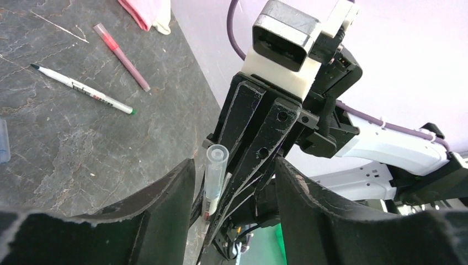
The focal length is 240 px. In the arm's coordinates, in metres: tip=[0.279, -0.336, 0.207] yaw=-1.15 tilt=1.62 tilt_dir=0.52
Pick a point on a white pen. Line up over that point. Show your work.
White pen: at (65, 80)
Where the gripper would land: (43, 229)
Gap right in the picture ≈ -0.069 m (measured parallel to the ground, though from here the point appears right of the landing spot)
Gap up in the picture ≈ 0.145 m
Picture right, in the arm's axes = (cos(yaw), sin(yaw)) = (cos(-1.15), sin(-1.15)) = (0.408, -0.913)
Picture up, in the arm's axes = (-sin(yaw), cos(yaw)) = (0.913, 0.408)
Move = gap right × picture right + gap up × picture up = -0.069 × (0.408, -0.913) + 0.145 × (0.913, 0.408) = (0.104, 0.122) m
Goal = tip + move = (0.279, -0.336) + (0.104, 0.122) = (0.383, -0.214) m
Length of the move = √(0.104² + 0.122²) = 0.160 m
Lined up already (within 0.02 m)? 0.160 ≥ 0.02, so no
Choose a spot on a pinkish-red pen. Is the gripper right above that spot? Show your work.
Pinkish-red pen: at (100, 28)
Where the gripper would land: (43, 229)
Gap right in the picture ≈ -0.082 m (measured parallel to the ground, though from here the point appears right of the landing spot)
Gap up in the picture ≈ 0.265 m
Picture right, in the arm's axes = (cos(yaw), sin(yaw)) = (cos(-1.15), sin(-1.15)) = (0.408, -0.913)
Picture up, in the arm's axes = (-sin(yaw), cos(yaw)) = (0.913, 0.408)
Move = gap right × picture right + gap up × picture up = -0.082 × (0.408, -0.913) + 0.265 × (0.913, 0.408) = (0.208, 0.183) m
Goal = tip + move = (0.279, -0.336) + (0.208, 0.183) = (0.487, -0.153) m
Length of the move = √(0.208² + 0.183²) = 0.277 m
Lined up (within 0.02 m)? 0.277 ≥ 0.02, so no
